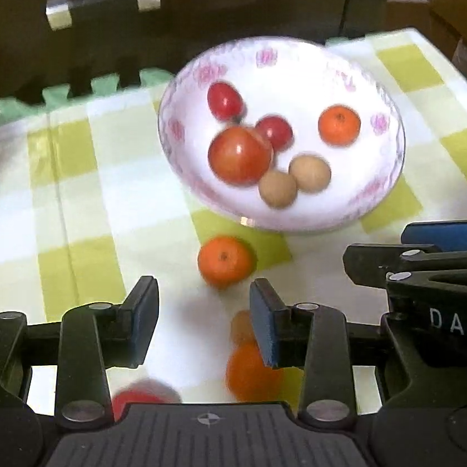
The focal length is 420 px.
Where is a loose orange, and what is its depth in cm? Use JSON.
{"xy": [226, 260], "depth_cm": 25.0}
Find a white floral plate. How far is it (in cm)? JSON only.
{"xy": [387, 172], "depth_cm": 27.5}
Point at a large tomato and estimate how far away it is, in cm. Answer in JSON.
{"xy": [240, 155], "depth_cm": 27.0}
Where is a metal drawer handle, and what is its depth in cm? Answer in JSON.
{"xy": [102, 3], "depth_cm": 29.5}
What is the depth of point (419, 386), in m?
0.062
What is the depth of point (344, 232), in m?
0.284
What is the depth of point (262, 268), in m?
0.271
